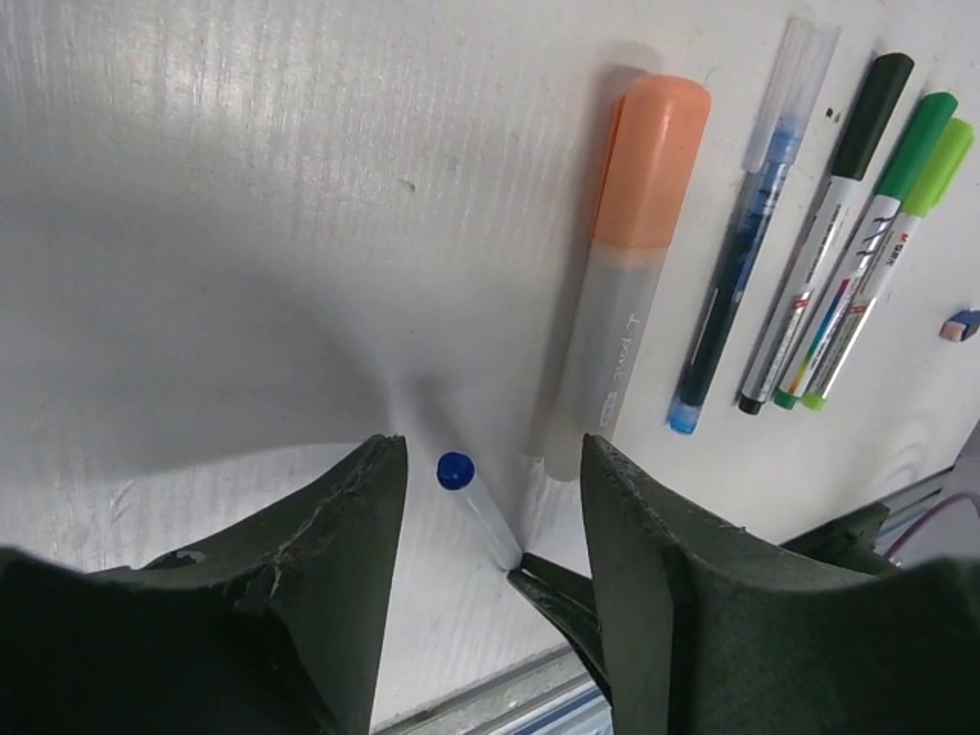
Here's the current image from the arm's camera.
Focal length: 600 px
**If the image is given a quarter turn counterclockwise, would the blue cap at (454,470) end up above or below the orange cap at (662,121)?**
Below

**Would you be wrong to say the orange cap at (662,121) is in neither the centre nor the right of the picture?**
Yes

